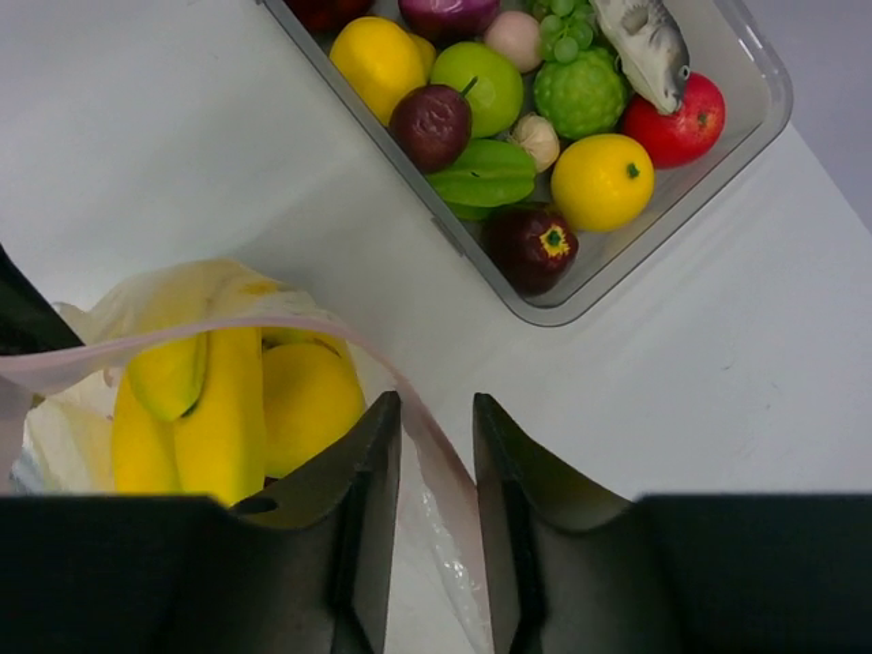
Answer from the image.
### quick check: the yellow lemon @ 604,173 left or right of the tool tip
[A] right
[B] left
[A]

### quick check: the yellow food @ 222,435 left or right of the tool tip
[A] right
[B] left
[B]

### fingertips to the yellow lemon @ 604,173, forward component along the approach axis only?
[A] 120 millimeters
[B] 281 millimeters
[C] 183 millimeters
[B]

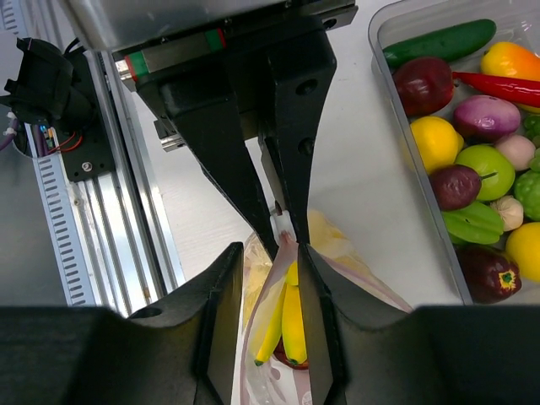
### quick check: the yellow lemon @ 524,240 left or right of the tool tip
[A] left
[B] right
[B]

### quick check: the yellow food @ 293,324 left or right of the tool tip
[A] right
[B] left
[A]

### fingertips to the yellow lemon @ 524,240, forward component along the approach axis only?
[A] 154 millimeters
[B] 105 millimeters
[A]

